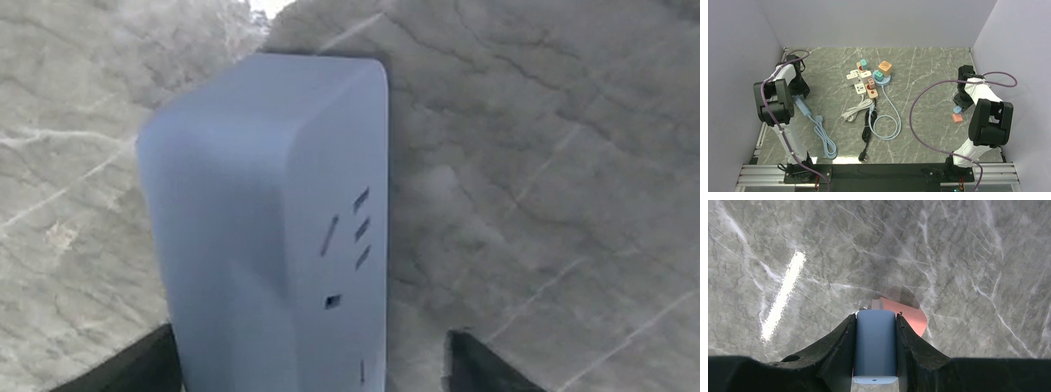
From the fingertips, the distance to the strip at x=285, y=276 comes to 49 mm.
